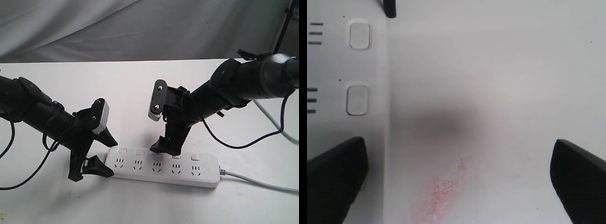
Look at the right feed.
- fingertip advance needed to reach the faint pink stain @ x=442, y=191: 1 inch
- required lateral move for the power strip @ x=335, y=64: Left
- the faint pink stain @ x=442, y=191 left or right of hand: Left
- estimated depth of the power strip @ x=335, y=64: 5 inches
